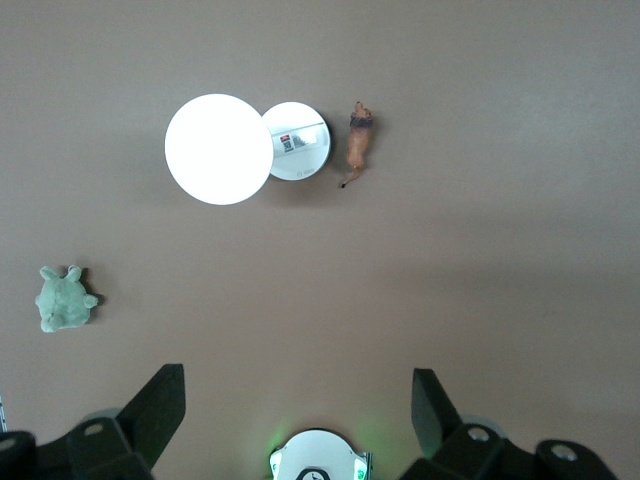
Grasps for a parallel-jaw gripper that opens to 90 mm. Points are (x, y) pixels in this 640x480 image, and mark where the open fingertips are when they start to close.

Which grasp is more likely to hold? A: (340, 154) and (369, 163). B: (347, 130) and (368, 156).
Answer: A

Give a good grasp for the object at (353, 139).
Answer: [[341, 141], [374, 145]]

